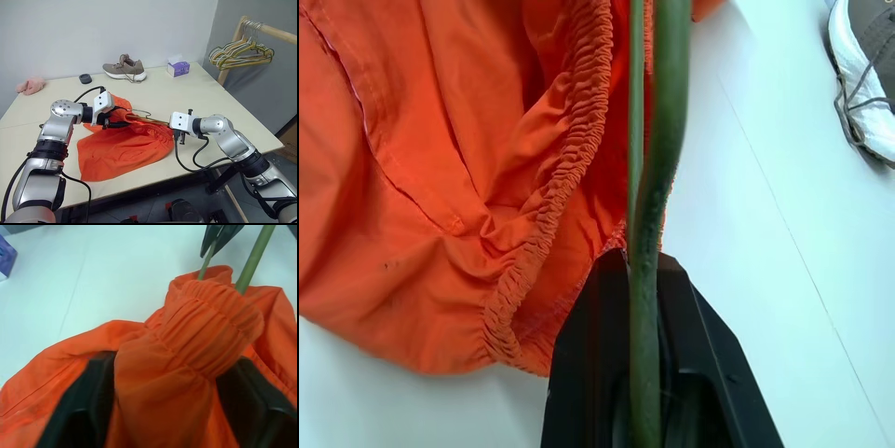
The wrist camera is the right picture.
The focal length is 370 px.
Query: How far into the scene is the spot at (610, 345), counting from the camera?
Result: 62 millimetres.
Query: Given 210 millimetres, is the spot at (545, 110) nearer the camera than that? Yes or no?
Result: Yes.
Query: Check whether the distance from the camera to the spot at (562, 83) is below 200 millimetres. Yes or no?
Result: Yes.
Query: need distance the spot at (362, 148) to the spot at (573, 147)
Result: 84 millimetres.
